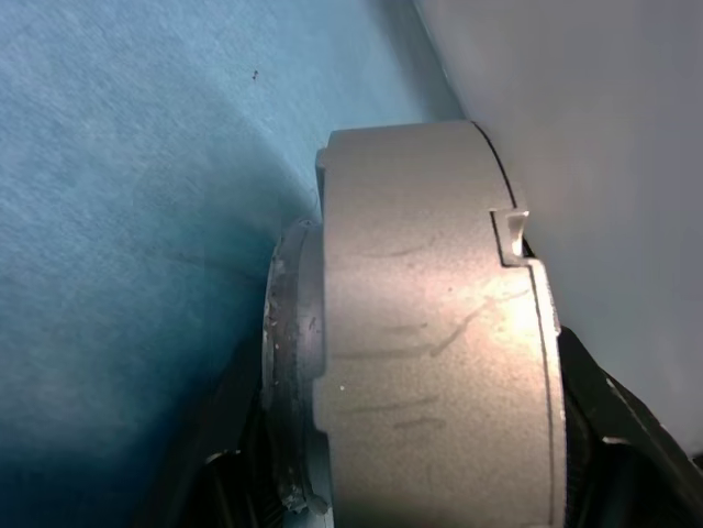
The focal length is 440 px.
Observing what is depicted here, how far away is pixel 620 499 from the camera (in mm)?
61

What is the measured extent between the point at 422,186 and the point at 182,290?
0.168 feet

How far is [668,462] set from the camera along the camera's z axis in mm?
58

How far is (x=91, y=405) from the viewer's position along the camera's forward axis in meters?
0.069

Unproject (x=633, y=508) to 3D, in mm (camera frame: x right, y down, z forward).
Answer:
(40, 34, 61)

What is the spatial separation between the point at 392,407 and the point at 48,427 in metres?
0.051

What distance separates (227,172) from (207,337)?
0.136 ft

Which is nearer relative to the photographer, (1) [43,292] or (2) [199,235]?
(1) [43,292]

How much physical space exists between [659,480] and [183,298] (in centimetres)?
8.3

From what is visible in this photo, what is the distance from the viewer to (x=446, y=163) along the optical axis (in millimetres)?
70

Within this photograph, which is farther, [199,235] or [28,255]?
[199,235]

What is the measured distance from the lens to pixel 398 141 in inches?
2.93

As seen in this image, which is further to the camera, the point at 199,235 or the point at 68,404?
the point at 199,235

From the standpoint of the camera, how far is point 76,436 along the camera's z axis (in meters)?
0.067

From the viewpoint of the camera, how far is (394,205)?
0.217ft

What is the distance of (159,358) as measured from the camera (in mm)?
79

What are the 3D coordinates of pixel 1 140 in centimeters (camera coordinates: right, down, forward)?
(-5.4, -2.0, 6.6)

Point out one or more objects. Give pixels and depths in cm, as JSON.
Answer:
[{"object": "motor housing", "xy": [441, 330], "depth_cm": 5.9}]
